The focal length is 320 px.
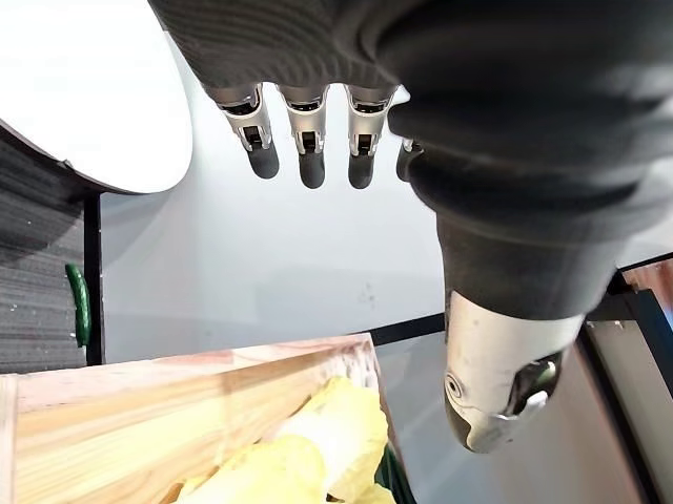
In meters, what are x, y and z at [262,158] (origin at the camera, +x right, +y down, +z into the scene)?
(-0.043, -0.054, 0.164)

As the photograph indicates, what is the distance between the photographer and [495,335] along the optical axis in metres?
0.095

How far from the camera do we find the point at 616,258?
0.074 m

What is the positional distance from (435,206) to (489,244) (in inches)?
0.67

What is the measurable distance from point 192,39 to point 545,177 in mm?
82

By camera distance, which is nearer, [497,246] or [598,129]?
[598,129]

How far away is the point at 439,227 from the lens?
8.9cm

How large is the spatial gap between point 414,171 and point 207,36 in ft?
0.184

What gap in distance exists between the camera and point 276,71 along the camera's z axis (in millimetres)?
80

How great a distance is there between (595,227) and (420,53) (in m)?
0.048

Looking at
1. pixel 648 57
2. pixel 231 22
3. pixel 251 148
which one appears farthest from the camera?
pixel 251 148

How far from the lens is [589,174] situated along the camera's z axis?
5.8 centimetres

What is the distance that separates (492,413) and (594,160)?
0.094 metres

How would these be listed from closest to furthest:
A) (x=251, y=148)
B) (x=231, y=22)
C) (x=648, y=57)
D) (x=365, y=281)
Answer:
1. (x=648, y=57)
2. (x=231, y=22)
3. (x=251, y=148)
4. (x=365, y=281)

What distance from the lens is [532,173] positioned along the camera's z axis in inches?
2.37

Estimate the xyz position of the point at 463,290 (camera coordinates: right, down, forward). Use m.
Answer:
(0.035, 0.009, 0.095)

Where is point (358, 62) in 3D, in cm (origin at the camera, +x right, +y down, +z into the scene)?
(0.3, -4.5, 7.3)

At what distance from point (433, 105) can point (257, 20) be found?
0.042 metres

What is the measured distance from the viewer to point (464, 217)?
72mm

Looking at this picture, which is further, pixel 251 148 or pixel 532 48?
pixel 251 148

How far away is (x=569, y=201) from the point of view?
0.203 feet

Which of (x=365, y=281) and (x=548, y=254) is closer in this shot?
(x=548, y=254)

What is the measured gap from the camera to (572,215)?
63 millimetres
